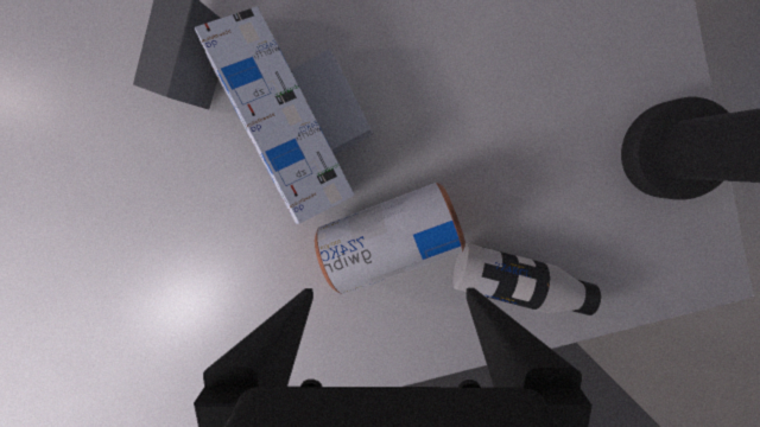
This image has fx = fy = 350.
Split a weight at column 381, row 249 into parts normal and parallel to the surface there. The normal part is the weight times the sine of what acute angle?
89°
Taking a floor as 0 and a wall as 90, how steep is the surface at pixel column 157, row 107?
0°
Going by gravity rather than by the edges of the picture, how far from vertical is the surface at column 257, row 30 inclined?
69°
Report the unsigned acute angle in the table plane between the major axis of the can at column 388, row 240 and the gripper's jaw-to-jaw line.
21°
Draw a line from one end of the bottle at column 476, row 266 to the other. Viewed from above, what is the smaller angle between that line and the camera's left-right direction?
14°
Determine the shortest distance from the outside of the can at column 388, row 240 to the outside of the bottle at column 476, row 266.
0.5cm
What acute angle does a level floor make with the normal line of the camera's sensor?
82°
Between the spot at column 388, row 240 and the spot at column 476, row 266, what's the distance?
8.4cm
